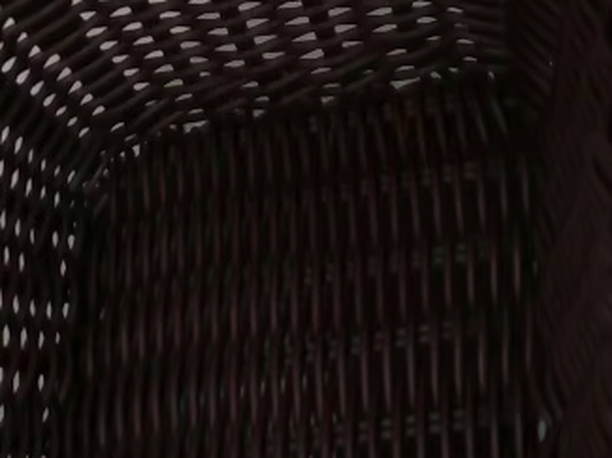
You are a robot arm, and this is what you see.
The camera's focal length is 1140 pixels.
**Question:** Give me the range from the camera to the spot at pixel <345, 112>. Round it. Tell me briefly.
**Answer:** Roughly 37 cm.

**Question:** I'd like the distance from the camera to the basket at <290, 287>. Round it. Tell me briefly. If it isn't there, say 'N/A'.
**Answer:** 35 cm or so.

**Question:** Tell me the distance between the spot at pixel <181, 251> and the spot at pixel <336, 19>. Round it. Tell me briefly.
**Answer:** I'd say 9 cm.

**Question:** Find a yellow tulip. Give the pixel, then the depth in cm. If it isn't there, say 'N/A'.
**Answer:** N/A

